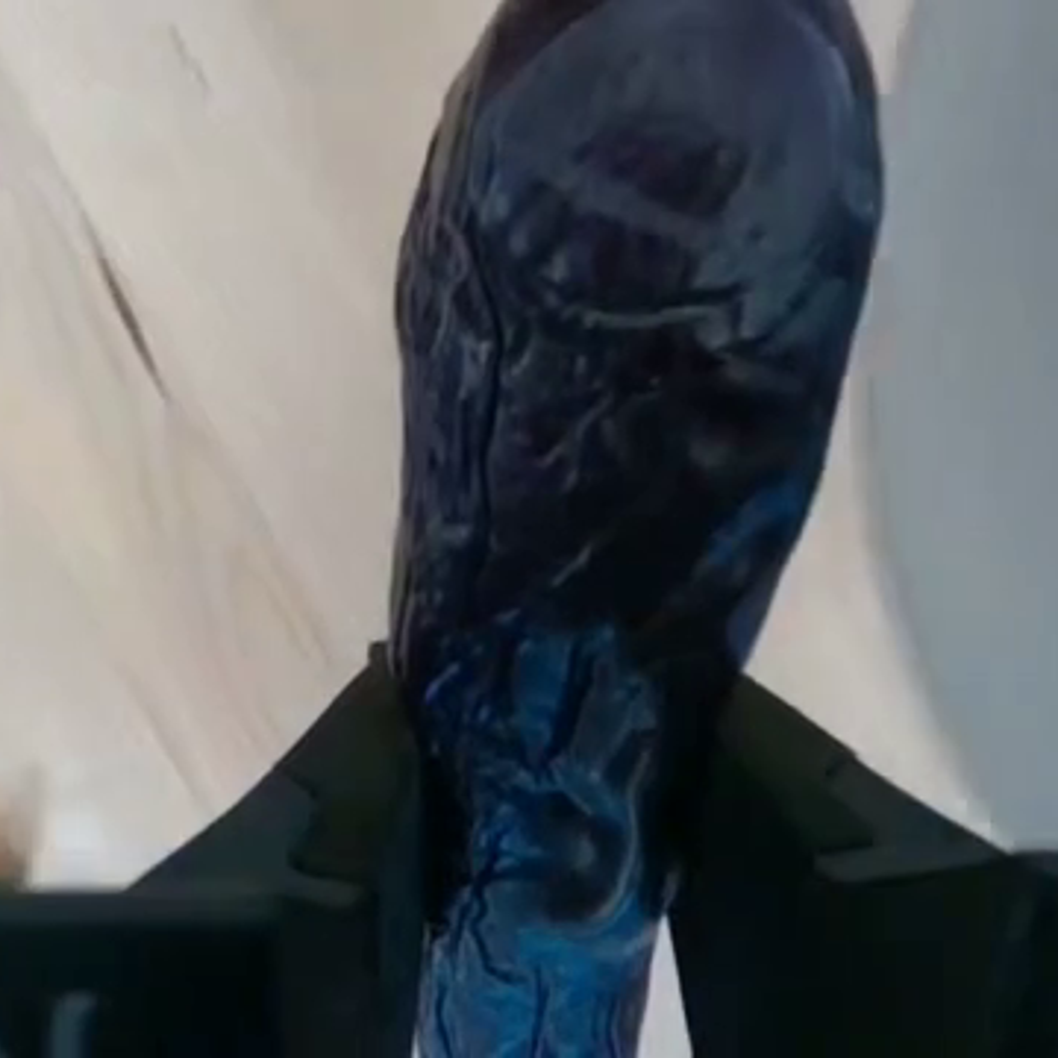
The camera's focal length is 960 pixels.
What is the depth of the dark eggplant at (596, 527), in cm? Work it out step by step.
Physical span ≈ 3.3 cm
Edges: (400, 523), (797, 533)
Span in pixels = sqrt((797 - 400)^2 + (533 - 523)^2) = 397 px
Depth = focal length * physical span / span in pixels = 960 * 3.3 / 397 = 8.0 cm
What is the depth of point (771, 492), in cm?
7.5
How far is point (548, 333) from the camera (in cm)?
7.1
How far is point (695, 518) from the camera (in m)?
0.07
